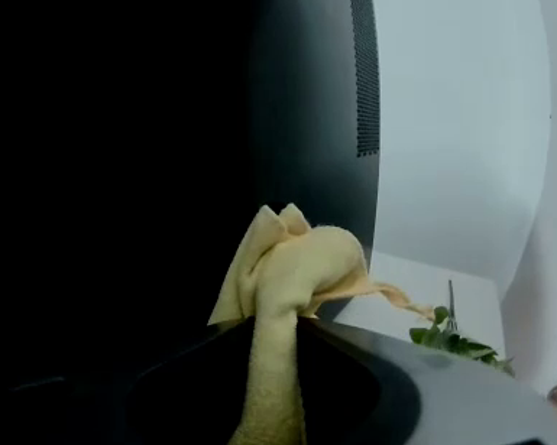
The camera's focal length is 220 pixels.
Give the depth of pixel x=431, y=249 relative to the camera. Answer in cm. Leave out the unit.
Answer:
42.9
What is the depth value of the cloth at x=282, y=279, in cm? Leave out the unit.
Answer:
10.1
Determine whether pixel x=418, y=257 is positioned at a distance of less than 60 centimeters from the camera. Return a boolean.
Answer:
true
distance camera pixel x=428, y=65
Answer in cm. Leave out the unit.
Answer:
32.7
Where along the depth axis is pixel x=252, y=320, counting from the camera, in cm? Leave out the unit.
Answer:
9.9
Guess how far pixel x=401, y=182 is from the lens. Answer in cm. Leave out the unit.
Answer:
44.8
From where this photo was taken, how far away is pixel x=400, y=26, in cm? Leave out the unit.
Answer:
32.7
